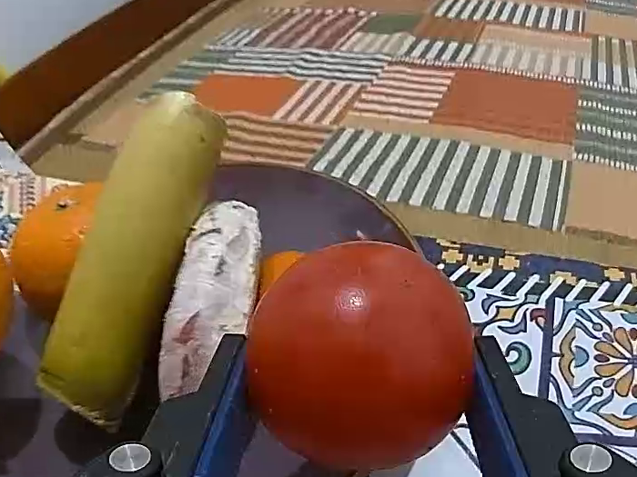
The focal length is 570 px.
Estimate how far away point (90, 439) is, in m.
0.169
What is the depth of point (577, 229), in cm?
52.4
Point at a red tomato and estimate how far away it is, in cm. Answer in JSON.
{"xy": [357, 353], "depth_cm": 9.6}
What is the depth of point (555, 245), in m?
0.510
